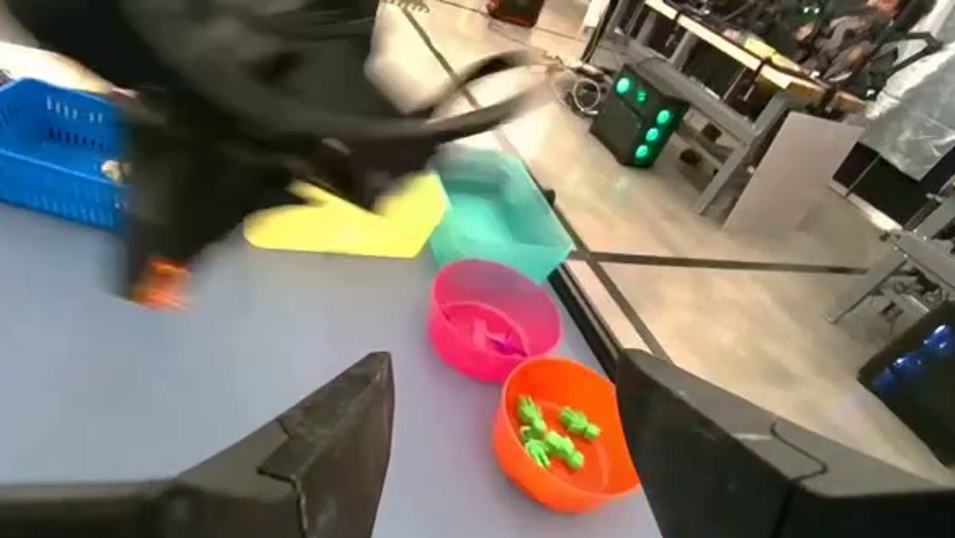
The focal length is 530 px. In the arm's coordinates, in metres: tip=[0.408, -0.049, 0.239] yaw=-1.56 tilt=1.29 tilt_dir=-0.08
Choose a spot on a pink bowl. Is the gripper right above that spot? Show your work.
Pink bowl: pixel (494, 321)
Where the gripper would land: below the image
Error right in the image ≈ 0.106 m
Error up in the image ≈ 0.304 m
Image right, in the arm's axes = (cos(yaw), sin(yaw)) = (cos(-1.56), sin(-1.56)) = (0.011, -1.000)
Image up, in the arm's axes = (-sin(yaw), cos(yaw)) = (1.000, 0.011)
Move = error right × image right + error up × image up = 0.106 × (0.011, -1.000) + 0.304 × (1.000, 0.011) = (0.305, -0.103) m
Target = tip + move = (0.408, -0.049) + (0.305, -0.103) = (0.713, -0.152) m
Length of the move = √(0.305² + (-0.103)²) = 0.322 m
Lined up (within 0.02 m)? 0.322 ≥ 0.02, so no
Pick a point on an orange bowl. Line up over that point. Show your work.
Orange bowl: pixel (560, 383)
Where the gripper would land: below the image
Error right in the image ≈ 0.151 m
Error up in the image ≈ 0.222 m
Image right, in the arm's axes = (cos(yaw), sin(yaw)) = (cos(-1.56), sin(-1.56)) = (0.011, -1.000)
Image up, in the arm's axes = (-sin(yaw), cos(yaw)) = (1.000, 0.011)
Move = error right × image right + error up × image up = 0.151 × (0.011, -1.000) + 0.222 × (1.000, 0.011) = (0.224, -0.149) m
Target = tip + move = (0.408, -0.049) + (0.224, -0.149) = (0.632, -0.198) m
Length of the move = √(0.224² + (-0.149)²) = 0.269 m
Lined up before the move (within 0.02 m)? 0.269 ≥ 0.02, so no
